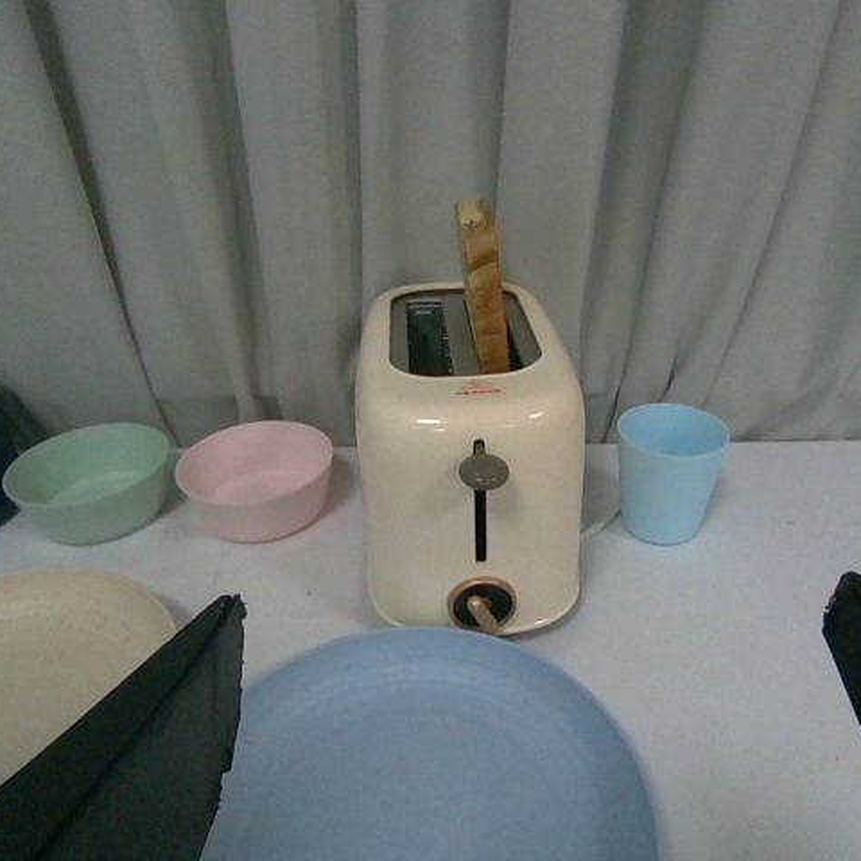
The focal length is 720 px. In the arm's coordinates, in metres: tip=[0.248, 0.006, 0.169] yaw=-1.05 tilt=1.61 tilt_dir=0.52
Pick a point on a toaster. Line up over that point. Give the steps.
Toaster: at (415, 451)
Where the gripper would land: below the image
Offset right in the image ≈ -0.030 m
Offset up in the image ≈ 0.242 m
Image right, in the arm's axes = (cos(yaw), sin(yaw)) = (cos(-1.05), sin(-1.05)) = (0.498, -0.867)
Image up, in the arm's axes = (-sin(yaw), cos(yaw)) = (0.867, 0.498)
Move = offset right × image right + offset up × image up = -0.030 × (0.498, -0.867) + 0.242 × (0.867, 0.498) = (0.195, 0.147) m
New position = tip + move = (0.248, 0.006) + (0.195, 0.147) = (0.443, 0.153) m
Length of the move = √(0.195² + 0.147²) = 0.244 m
Already lined up (within 0.02 m)? 0.244 ≥ 0.02, so no
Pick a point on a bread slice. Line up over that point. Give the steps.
Bread slice: at (481, 271)
Where the gripper would land: below the image
Offset right in the image ≈ 0.008 m
Offset up in the image ≈ 0.329 m
Image right, in the arm's axes = (cos(yaw), sin(yaw)) = (cos(-1.05), sin(-1.05)) = (0.498, -0.867)
Image up, in the arm's axes = (-sin(yaw), cos(yaw)) = (0.867, 0.498)
Move = offset right × image right + offset up × image up = 0.008 × (0.498, -0.867) + 0.329 × (0.867, 0.498) = (0.289, 0.157) m
New position = tip + move = (0.248, 0.006) + (0.289, 0.157) = (0.537, 0.163) m
Length of the move = √(0.289² + 0.157²) = 0.329 m
Already lined up (within 0.02 m)? 0.329 ≥ 0.02, so no
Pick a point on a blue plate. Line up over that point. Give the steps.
Blue plate: at (429, 754)
Where the gripper would land: below the image
Offset right in the image ≈ -0.026 m
Offset up in the image ≈ 0.168 m
Image right, in the arm's axes = (cos(yaw), sin(yaw)) = (cos(-1.05), sin(-1.05)) = (0.498, -0.867)
Image up, in the arm's axes = (-sin(yaw), cos(yaw)) = (0.867, 0.498)
Move = offset right × image right + offset up × image up = -0.026 × (0.498, -0.867) + 0.168 × (0.867, 0.498) = (0.133, 0.106) m
New position = tip + move = (0.248, 0.006) + (0.133, 0.106) = (0.381, 0.112) m
Length of the move = √(0.133² + 0.106²) = 0.170 m
Already lined up (within 0.02 m)? 0.170 ≥ 0.02, so no
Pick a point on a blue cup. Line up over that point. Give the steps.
Blue cup: at (673, 469)
Where the gripper would land: below the image
Offset right in the image ≈ 0.133 m
Offset up in the image ≈ 0.331 m
Image right, in the arm's axes = (cos(yaw), sin(yaw)) = (cos(-1.05), sin(-1.05)) = (0.498, -0.867)
Image up, in the arm's axes = (-sin(yaw), cos(yaw)) = (0.867, 0.498)
Move = offset right × image right + offset up × image up = 0.133 × (0.498, -0.867) + 0.331 × (0.867, 0.498) = (0.353, 0.050) m
New position = tip + move = (0.248, 0.006) + (0.353, 0.050) = (0.601, 0.056) m
Length of the move = √(0.353² + 0.050²) = 0.357 m
Already lined up (within 0.02 m)? 0.357 ≥ 0.02, so no
